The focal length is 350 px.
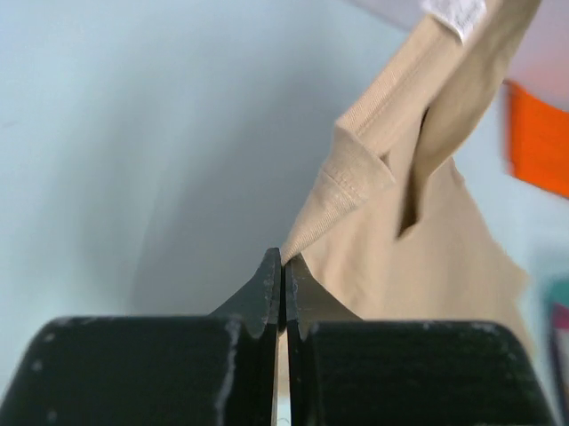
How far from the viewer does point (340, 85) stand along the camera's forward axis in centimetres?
52.4

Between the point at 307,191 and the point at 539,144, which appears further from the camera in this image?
the point at 539,144

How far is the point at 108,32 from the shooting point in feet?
1.302

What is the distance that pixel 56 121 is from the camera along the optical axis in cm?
35.2

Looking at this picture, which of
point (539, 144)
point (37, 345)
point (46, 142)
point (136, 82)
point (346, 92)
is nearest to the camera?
point (37, 345)

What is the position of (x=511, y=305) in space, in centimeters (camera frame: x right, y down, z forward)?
(36.7, 15.1, 56.0)

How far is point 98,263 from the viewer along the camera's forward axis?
1.100 ft

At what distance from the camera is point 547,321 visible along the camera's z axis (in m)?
0.597

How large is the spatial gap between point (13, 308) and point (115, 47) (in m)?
0.293

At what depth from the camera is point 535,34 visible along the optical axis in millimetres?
605

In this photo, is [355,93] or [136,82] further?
[355,93]

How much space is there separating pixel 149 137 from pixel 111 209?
0.297 feet

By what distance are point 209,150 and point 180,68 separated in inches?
4.33

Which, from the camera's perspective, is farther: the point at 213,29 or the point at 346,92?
the point at 346,92

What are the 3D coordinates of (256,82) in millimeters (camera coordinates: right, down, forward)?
(-40, -173, 459)

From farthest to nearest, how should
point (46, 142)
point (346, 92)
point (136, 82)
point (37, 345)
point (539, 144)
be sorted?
point (539, 144), point (346, 92), point (136, 82), point (46, 142), point (37, 345)

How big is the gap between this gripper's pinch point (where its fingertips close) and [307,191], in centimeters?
30.7

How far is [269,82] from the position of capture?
0.469 meters

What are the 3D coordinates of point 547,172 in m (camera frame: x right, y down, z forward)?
(0.515, -0.080, 0.679)

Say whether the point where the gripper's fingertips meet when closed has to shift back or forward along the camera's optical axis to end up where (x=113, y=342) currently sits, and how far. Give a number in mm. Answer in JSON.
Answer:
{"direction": "back", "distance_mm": 116}

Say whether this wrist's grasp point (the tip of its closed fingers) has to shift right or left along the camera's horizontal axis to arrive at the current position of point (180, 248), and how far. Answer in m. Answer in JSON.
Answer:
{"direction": "left", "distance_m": 0.110}

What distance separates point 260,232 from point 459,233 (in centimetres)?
31.9

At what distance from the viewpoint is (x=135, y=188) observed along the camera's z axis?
0.364m

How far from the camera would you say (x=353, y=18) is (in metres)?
0.574

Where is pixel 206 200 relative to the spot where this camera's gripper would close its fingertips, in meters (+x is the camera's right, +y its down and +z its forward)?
(-0.088, -0.033, 0.242)

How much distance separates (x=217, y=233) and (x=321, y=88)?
0.269 m

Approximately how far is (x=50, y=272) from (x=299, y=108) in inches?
13.67
